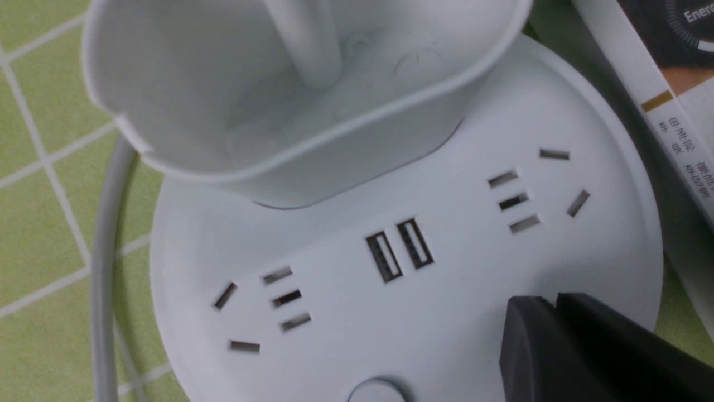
Query: In this picture, how far from the camera is point (x=175, y=65)?
Result: 9.8 centimeters
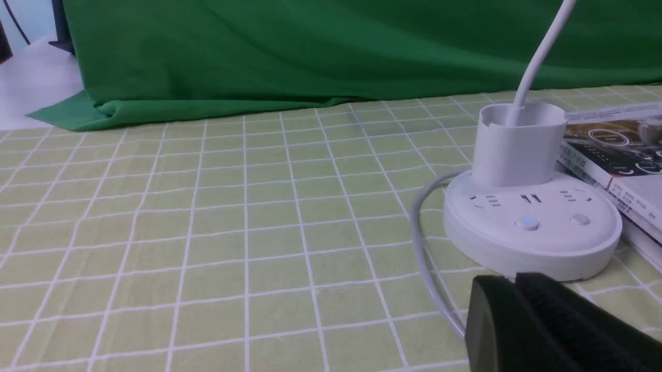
Query: In this picture, how far from the camera is point (x=396, y=229)?
Result: 40.2 centimeters
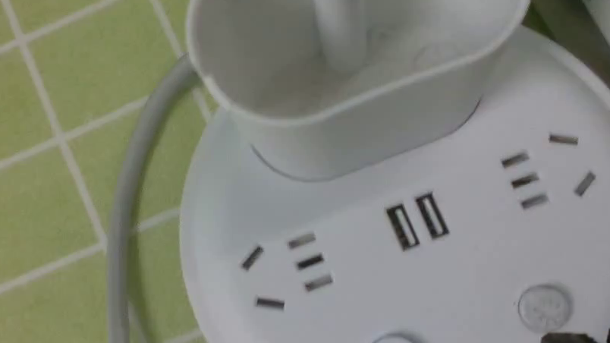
Query: In this picture, how far from the camera is point (x=586, y=61)?
Result: 21.4 centimeters
